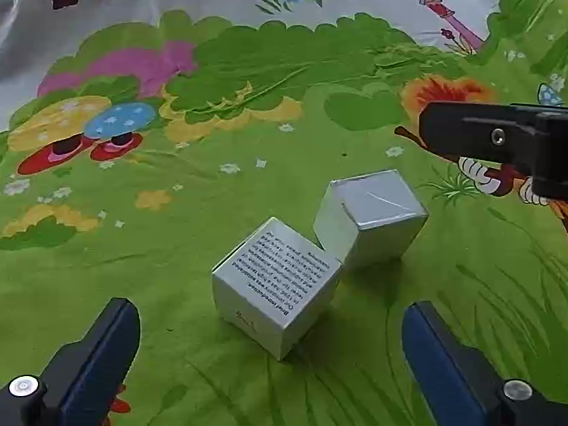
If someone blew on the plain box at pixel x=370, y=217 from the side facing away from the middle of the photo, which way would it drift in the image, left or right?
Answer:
left
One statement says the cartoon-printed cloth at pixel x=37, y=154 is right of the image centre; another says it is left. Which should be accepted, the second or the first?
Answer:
the second
